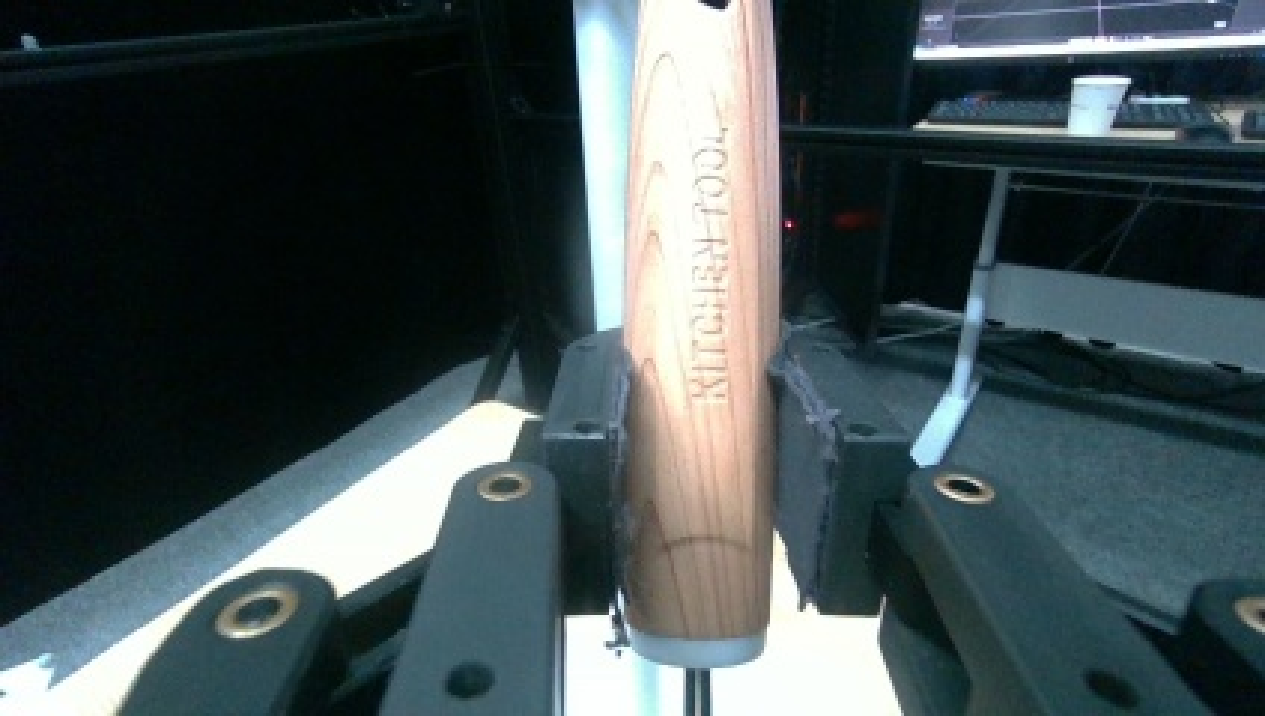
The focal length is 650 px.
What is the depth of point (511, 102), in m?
1.266
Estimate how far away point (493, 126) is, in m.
1.264
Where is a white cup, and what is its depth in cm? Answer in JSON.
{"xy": [1096, 88], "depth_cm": 99.0}
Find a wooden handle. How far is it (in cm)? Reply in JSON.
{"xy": [699, 261], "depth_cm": 9.3}
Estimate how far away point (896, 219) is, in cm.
202.3
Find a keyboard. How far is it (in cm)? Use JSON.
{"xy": [1003, 111], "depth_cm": 119.9}
